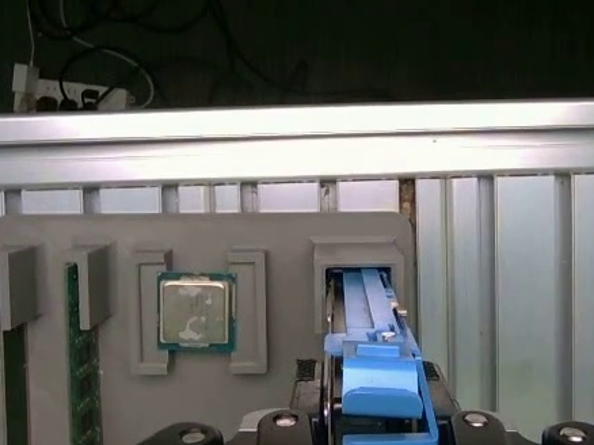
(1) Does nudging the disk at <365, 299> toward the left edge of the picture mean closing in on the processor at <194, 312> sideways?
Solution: yes
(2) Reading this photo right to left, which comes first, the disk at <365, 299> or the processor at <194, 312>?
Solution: the disk
